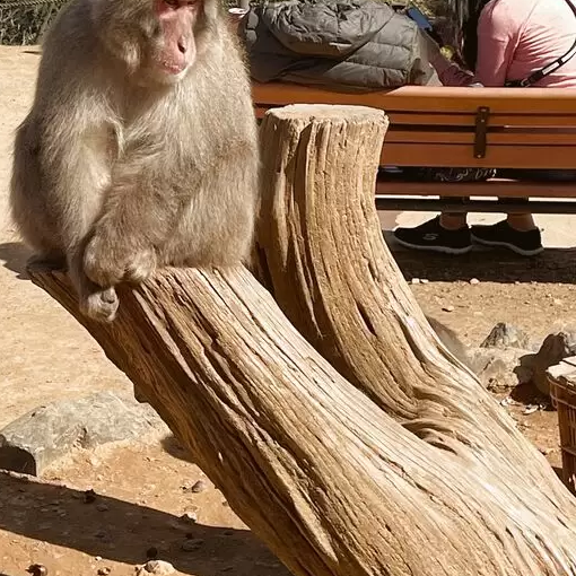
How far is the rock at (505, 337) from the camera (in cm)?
468.0
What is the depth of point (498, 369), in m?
4.348
